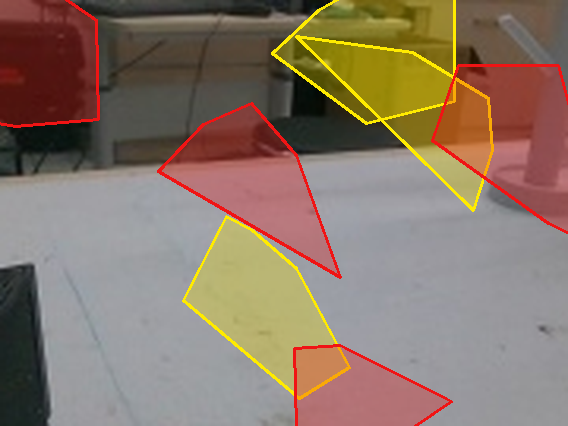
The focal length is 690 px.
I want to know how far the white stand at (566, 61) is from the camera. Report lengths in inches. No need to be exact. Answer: Roughly 16 inches.
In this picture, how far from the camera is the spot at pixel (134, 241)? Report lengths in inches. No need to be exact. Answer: Somewhere near 14 inches.
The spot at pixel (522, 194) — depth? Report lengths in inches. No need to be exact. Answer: Roughly 17 inches.
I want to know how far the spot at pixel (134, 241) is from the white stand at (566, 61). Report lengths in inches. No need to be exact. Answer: About 11 inches, straight-line.
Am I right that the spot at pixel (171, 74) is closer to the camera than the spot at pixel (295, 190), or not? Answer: No
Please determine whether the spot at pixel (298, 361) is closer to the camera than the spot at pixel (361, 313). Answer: Yes
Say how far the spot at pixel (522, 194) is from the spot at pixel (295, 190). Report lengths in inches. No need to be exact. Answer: roughly 6 inches
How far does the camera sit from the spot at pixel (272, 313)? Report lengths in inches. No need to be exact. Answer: Roughly 12 inches.
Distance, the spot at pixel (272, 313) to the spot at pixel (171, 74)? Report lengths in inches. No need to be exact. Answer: It comes to 77 inches.
